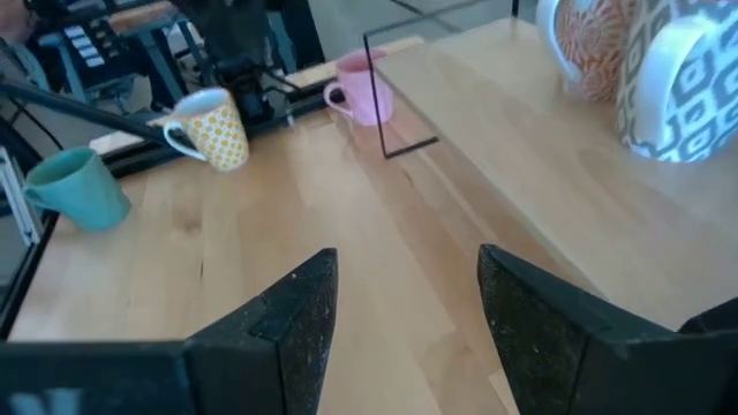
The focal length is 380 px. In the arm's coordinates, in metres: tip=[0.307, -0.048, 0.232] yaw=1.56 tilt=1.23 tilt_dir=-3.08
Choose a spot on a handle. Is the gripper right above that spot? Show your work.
Handle: pixel (677, 38)
Where the gripper would land: below the image
Gap right in the image ≈ 0.159 m
Gap up in the image ≈ 0.144 m
Image right, in the arm's axes = (cos(yaw), sin(yaw)) = (cos(1.56), sin(1.56)) = (0.011, 1.000)
Image up, in the arm's axes = (-sin(yaw), cos(yaw)) = (-1.000, 0.011)
Move = gap right · image right + gap up · image up = 0.159 · (0.011, 1.000) + 0.144 · (-1.000, 0.011) = (-0.142, 0.161) m
Goal = tip + move = (0.307, -0.048) + (-0.142, 0.161) = (0.165, 0.113) m
Distance to move = √((-0.142)² + 0.161²) = 0.215 m
Lined up (within 0.02 m)? 0.215 ≥ 0.02, so no
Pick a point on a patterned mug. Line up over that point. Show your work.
Patterned mug: pixel (582, 24)
Where the gripper would land: below the image
Gap right in the image ≈ 0.150 m
Gap up in the image ≈ 0.235 m
Image right, in the arm's axes = (cos(yaw), sin(yaw)) = (cos(1.56), sin(1.56)) = (0.011, 1.000)
Image up, in the arm's axes = (-sin(yaw), cos(yaw)) = (-1.000, 0.011)
Move = gap right · image right + gap up · image up = 0.150 · (0.011, 1.000) + 0.235 · (-1.000, 0.011) = (-0.233, 0.153) m
Goal = tip + move = (0.307, -0.048) + (-0.233, 0.153) = (0.074, 0.105) m
Distance to move = √((-0.233)² + 0.153²) = 0.279 m
Lined up before the move (within 0.02 m)? 0.279 ≥ 0.02, so no
